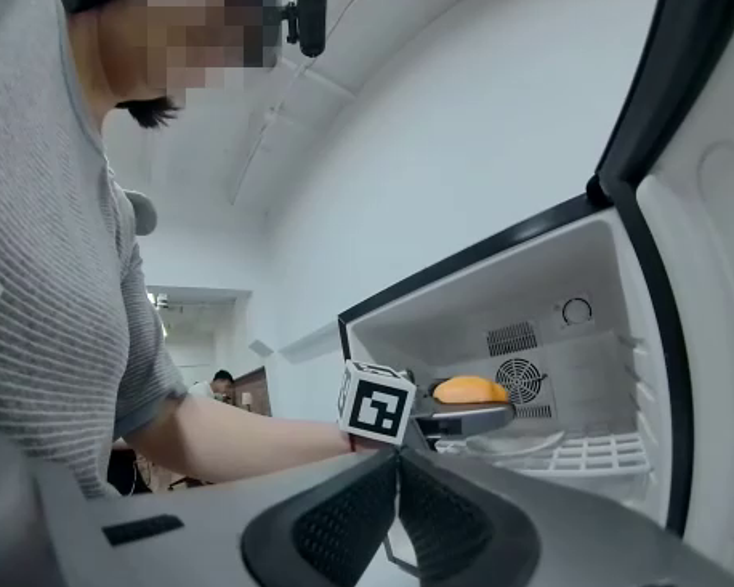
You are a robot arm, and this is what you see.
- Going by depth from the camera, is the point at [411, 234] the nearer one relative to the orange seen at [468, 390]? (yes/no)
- no
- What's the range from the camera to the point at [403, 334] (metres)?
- Its depth is about 0.440 m.
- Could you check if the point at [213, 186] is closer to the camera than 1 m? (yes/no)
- no
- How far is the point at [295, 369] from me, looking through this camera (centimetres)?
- 216.2 cm from the camera.
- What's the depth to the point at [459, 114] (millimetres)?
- About 947 mm from the camera.
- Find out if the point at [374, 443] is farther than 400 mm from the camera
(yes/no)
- no
